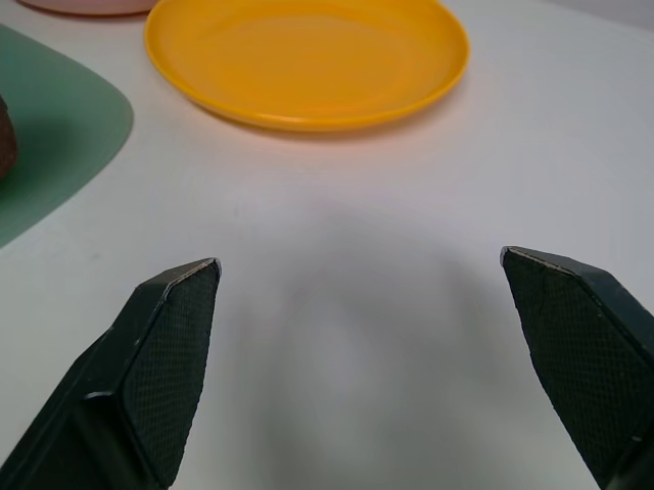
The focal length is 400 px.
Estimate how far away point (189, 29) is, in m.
0.28
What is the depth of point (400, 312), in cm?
15.1
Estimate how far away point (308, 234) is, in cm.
17.9
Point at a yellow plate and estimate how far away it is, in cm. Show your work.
Pixel: (276, 58)
Edge pixels: (155, 65), (465, 65)
Span in pixels = 465 - 155 = 310 px
Physical span: about 18.9 cm
Distance = focal length * physical span / span in pixels = 400 * 18.9 / 310 = 24.4 cm
